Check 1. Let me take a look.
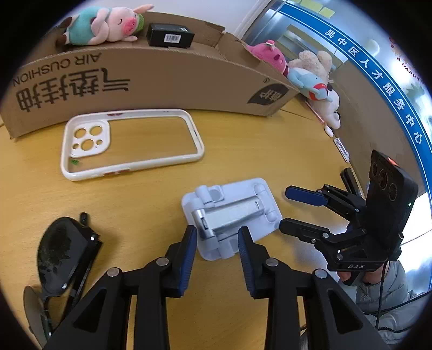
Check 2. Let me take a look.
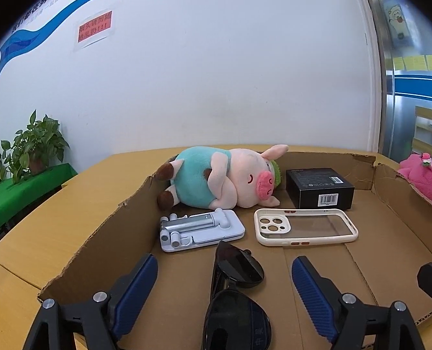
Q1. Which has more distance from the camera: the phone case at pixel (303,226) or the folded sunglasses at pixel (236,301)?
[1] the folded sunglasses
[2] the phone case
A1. 2

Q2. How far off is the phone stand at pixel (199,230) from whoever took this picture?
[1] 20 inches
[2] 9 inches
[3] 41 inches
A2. 2

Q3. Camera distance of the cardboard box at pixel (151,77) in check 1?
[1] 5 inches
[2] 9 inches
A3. 1

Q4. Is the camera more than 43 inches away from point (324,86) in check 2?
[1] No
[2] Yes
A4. 1

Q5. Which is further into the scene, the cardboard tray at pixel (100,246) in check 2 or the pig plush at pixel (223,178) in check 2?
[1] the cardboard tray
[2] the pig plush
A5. 2

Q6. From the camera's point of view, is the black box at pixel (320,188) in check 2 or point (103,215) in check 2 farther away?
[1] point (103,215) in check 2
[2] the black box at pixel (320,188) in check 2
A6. 1

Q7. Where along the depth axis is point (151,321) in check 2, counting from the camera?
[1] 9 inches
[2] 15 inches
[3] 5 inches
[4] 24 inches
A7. 3

